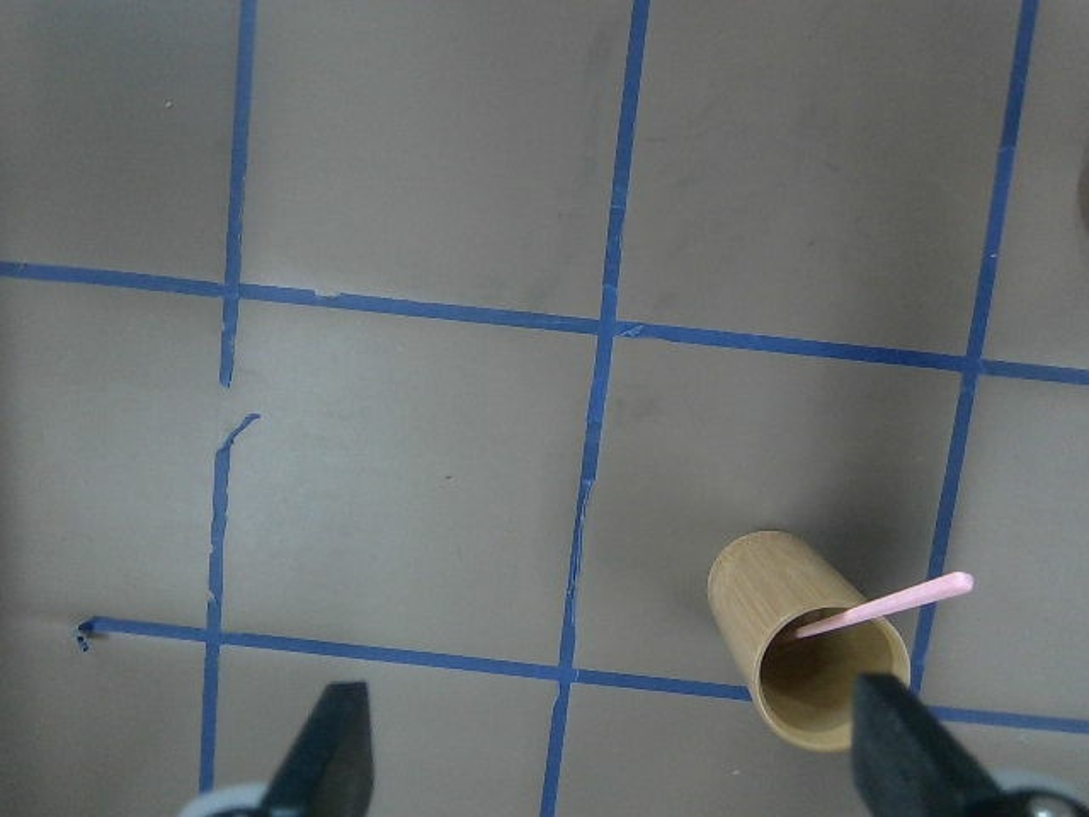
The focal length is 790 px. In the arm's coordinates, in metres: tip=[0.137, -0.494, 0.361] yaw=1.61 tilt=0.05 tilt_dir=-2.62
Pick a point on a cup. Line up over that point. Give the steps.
Cup: at (769, 586)
Where the gripper would land: (580, 457)
Gap right in the picture ≈ 0.103 m
Gap up in the picture ≈ -0.064 m
Picture right, in the arm's axes = (cos(yaw), sin(yaw)) = (cos(1.61), sin(1.61)) = (-0.039, 0.999)
Picture up, in the arm's axes = (-sin(yaw), cos(yaw)) = (-0.999, -0.039)
Move = gap right × picture right + gap up × picture up = 0.103 × (-0.039, 0.999) + (-0.064) × (-0.999, -0.039) = (0.060, 0.105) m
New position = tip + move = (0.137, -0.494) + (0.060, 0.105) = (0.197, -0.389) m
Distance to move = √(0.060² + 0.105²) = 0.121 m
Lined up before moving (within 0.02 m)? 0.121 ≥ 0.02, so no
